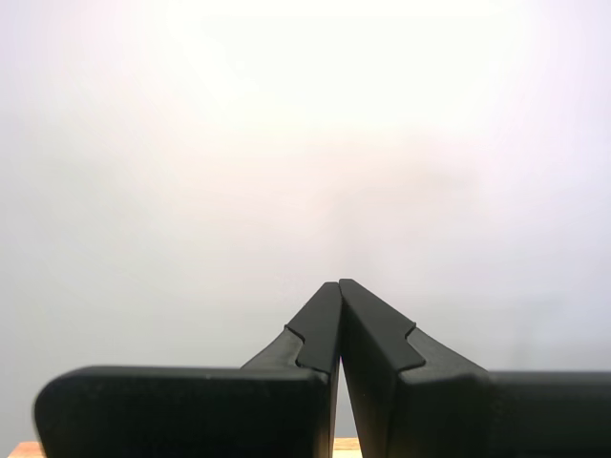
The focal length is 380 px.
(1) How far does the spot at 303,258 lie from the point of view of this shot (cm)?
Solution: Its depth is about 93.3 centimetres.
